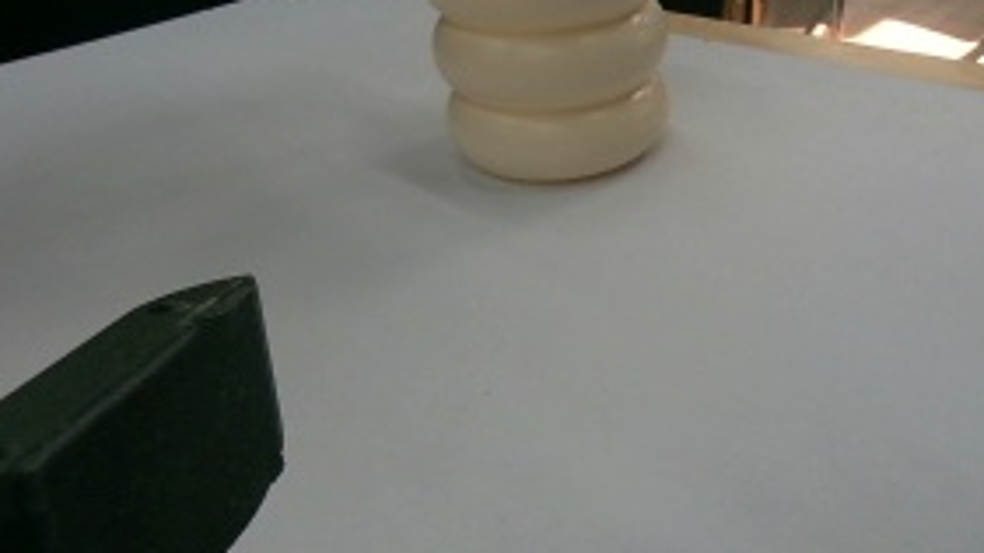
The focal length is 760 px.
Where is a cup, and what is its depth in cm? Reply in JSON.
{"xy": [551, 43], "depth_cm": 29.7}
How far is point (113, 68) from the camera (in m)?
0.51
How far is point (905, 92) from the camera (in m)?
0.39
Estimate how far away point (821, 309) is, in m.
0.25
